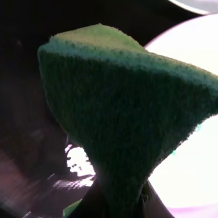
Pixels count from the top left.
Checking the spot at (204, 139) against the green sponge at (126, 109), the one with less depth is the green sponge at (126, 109).
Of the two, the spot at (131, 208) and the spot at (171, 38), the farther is the spot at (171, 38).
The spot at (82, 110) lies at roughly 6.6 centimeters from the camera.
